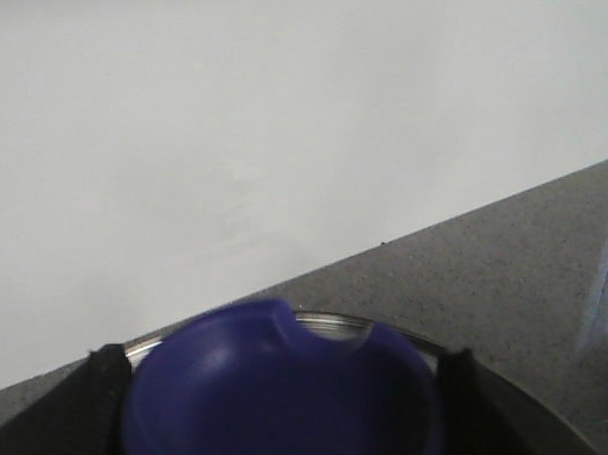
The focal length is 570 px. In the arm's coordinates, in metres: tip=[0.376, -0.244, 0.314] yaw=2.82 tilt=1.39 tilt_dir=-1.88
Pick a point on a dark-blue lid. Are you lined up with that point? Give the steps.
Dark-blue lid: at (281, 429)
Where the gripper would land if it went straight down: (285, 393)
Gap right in the image ≈ -0.001 m
Gap up in the image ≈ -0.007 m
Image right, in the arm's axes = (cos(yaw), sin(yaw)) = (cos(2.82), sin(2.82)) = (-0.949, 0.316)
Image up, in the arm's axes = (-sin(yaw), cos(yaw)) = (-0.316, -0.949)
Move = gap right * image right + gap up * image up = -0.001 * (-0.949, 0.316) + (-0.007) * (-0.316, -0.949) = (0.003, 0.006) m
Goal = tip + move = (0.376, -0.244) + (0.003, 0.006) = (0.379, -0.238) m
Distance to move = sqrt(0.003^2 + 0.006^2) = 0.007 m
Lined up (within 0.02 m)? 0.007 < 0.02, so yes
